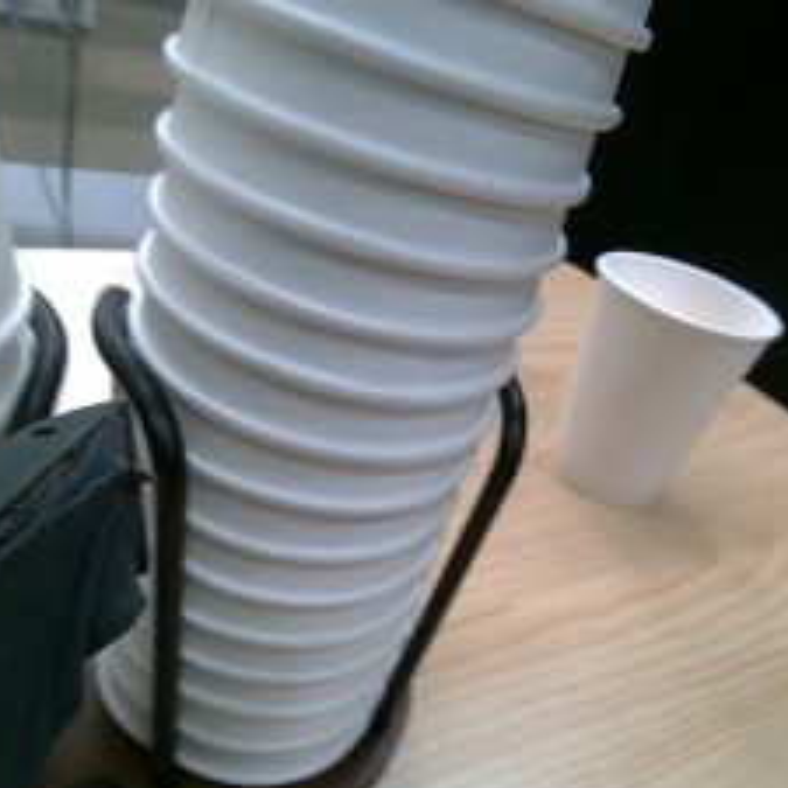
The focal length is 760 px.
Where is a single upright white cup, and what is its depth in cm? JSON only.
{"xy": [653, 372], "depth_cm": 34.6}
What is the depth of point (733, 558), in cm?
38.2
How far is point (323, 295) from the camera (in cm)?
13.3
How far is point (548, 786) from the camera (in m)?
0.246
